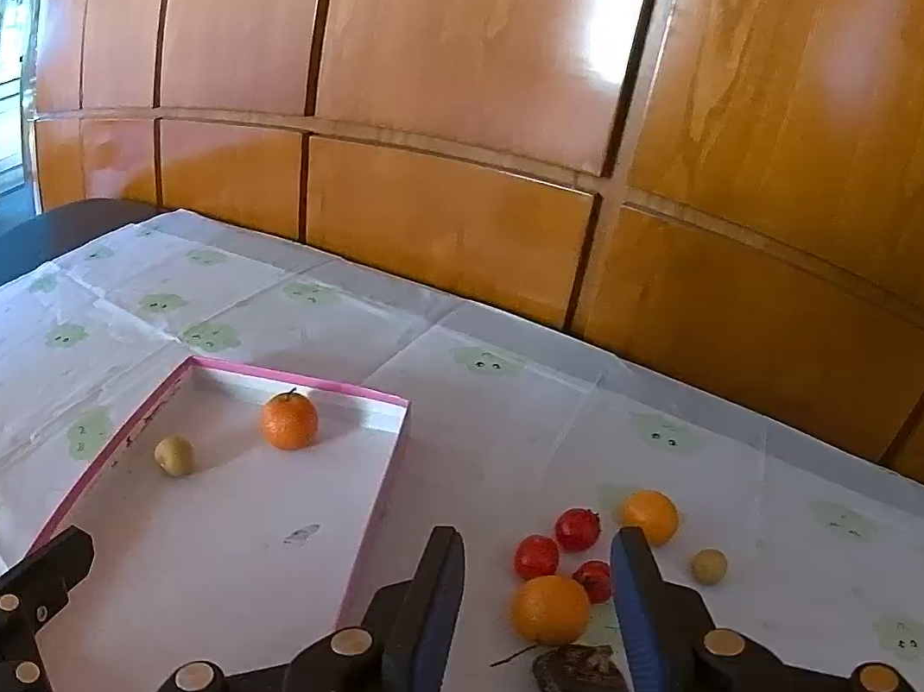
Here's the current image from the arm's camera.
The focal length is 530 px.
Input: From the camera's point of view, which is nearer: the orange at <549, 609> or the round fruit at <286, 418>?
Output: The orange.
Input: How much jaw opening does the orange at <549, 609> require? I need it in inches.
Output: About 1.6 inches.
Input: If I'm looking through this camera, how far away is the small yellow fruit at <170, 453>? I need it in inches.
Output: About 11.0 inches.
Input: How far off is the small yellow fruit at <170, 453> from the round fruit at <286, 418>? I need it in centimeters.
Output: About 8.4 centimeters.
